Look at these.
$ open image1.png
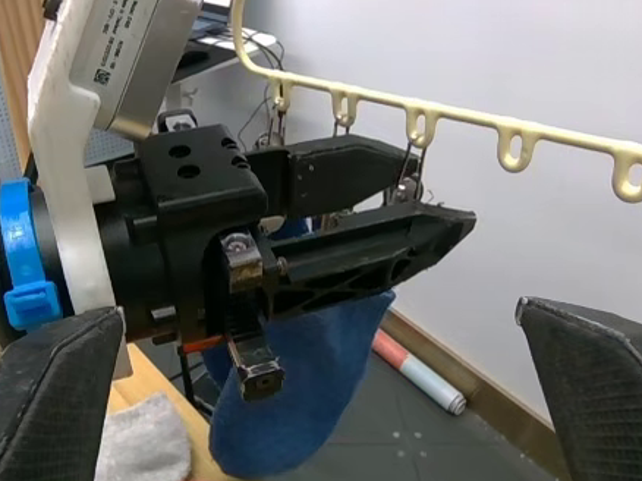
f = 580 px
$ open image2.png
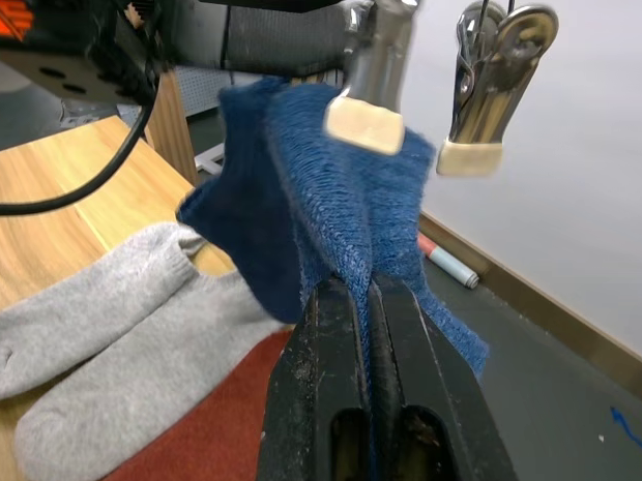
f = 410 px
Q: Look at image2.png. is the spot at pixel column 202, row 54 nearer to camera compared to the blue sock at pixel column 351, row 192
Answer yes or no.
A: No
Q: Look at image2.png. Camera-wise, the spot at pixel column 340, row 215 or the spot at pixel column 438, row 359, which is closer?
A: The spot at pixel column 438, row 359
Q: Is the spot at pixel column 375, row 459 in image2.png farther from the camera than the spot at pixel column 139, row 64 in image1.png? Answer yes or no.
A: No
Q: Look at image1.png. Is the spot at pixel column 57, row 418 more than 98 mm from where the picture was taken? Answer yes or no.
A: No
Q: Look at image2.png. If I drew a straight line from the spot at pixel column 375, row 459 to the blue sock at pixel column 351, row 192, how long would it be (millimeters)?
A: 64 mm
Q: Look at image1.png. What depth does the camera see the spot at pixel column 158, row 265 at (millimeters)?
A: 146 mm
